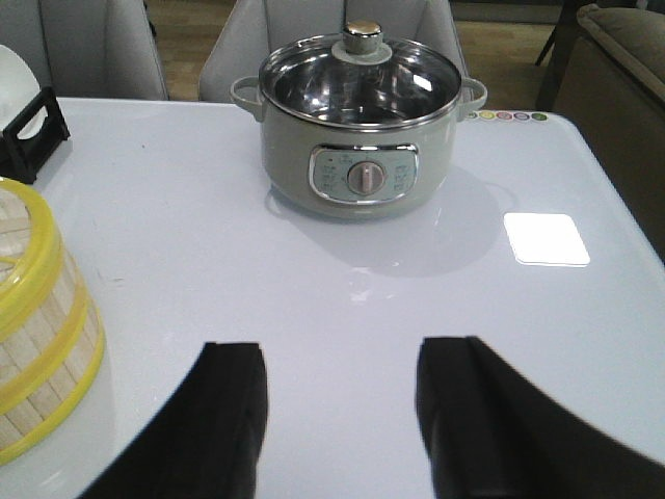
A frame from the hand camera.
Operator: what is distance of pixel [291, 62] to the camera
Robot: The camera is 62.4 centimetres from pixel [291, 62].
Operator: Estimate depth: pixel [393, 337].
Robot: 50.1 centimetres, roughly.
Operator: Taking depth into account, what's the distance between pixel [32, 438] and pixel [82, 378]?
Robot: Looks like 5.6 centimetres.
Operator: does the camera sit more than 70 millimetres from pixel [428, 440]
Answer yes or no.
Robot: yes
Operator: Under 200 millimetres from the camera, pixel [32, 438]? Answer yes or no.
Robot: no
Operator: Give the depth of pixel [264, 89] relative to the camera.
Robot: Pixel [264, 89] sits about 56.9 centimetres away.
